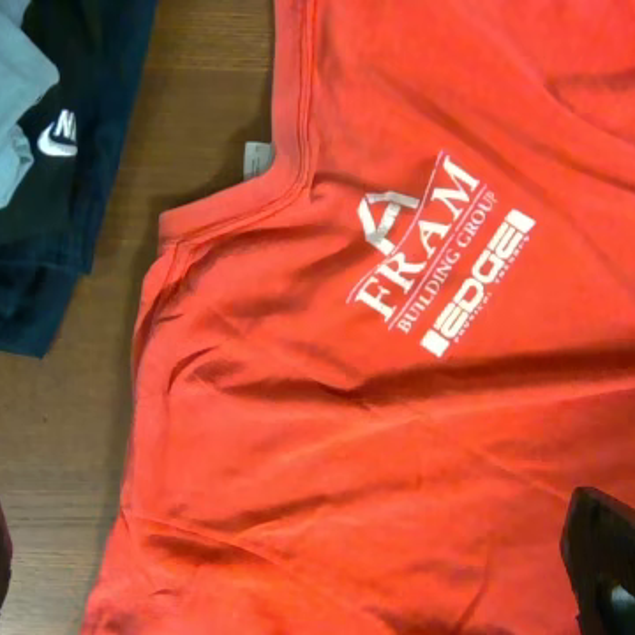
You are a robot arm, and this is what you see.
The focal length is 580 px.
Q1. Lateral offset, tool tip to the dark garment at (25, 258)?
[1] left by 0.138 metres
[2] right by 0.138 metres
A1. [1] left by 0.138 metres

Q2. Sideways and up-down adjustment to point the claw at the logo at (60, 131)?
[1] left by 0.114 metres and up by 0.031 metres
[2] right by 0.114 metres and up by 0.031 metres
[3] right by 0.114 metres and down by 0.031 metres
[4] left by 0.114 metres and down by 0.031 metres
A2. [1] left by 0.114 metres and up by 0.031 metres

Q3. What is the Euclidean distance from the gripper fingertips to the shirt at (507, 307)?
[1] 0.271 metres
[2] 0.135 metres
A3. [1] 0.271 metres

Q4. Still short of the logo at (60, 131) after the jaws advance 0.1 metres straight ahead?
[1] No
[2] Yes
A4. [2] Yes

Q5. 0.09 metres forward along the gripper axis — would that still leave it short of the dark garment at (25, 258)?
[1] Yes
[2] No
A5. [1] Yes

